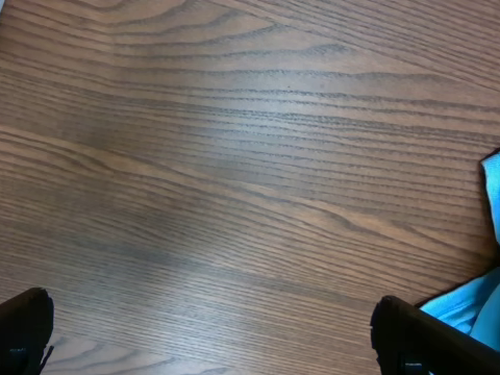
Relative to the claw's center line in the wrist camera, how far up or down is the fabric at pixel column 495, row 308?
Down: 0.140 metres

Distance the end effector must still advance to draw level with the fabric at pixel column 495, row 308?
Roughly 0.136 metres

Horizontally speaking, is the fabric at pixel column 495, row 308 right of the tool tip? Write 1 for yes and 0 for no.
1

